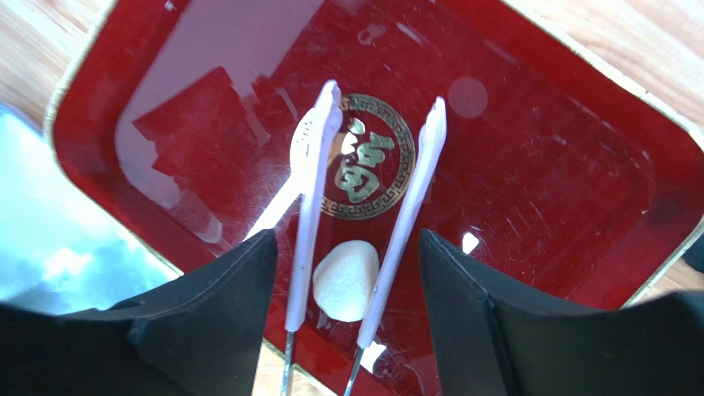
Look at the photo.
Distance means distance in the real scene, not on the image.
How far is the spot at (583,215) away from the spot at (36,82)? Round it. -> 0.27 metres.
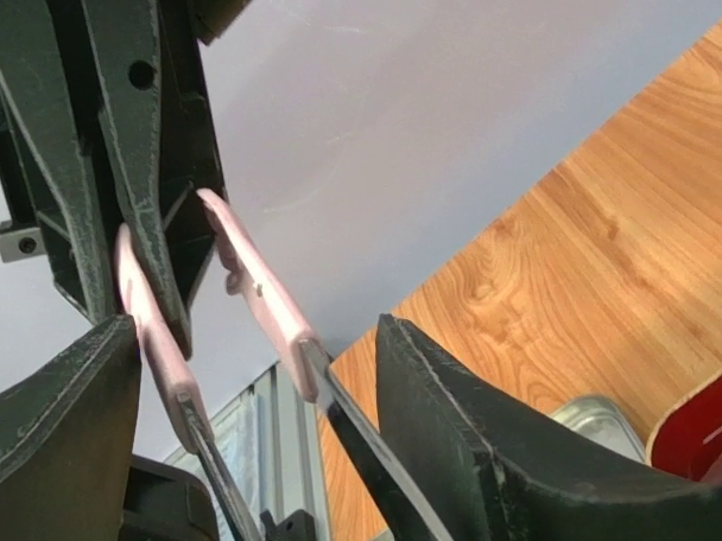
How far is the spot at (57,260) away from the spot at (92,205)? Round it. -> 0.05 metres.
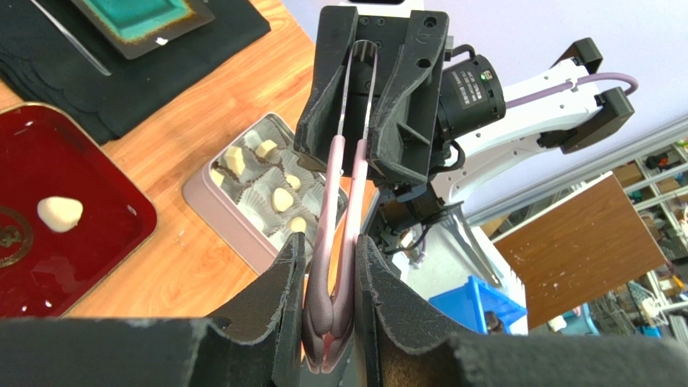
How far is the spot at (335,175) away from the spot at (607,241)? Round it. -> 2.77 metres.
